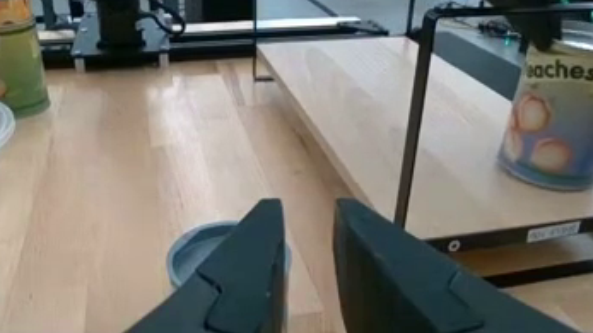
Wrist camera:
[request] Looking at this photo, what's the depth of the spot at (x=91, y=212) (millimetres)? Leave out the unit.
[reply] 417
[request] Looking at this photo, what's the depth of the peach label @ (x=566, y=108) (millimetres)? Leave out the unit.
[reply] 359
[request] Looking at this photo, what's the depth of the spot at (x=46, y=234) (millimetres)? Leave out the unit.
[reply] 391
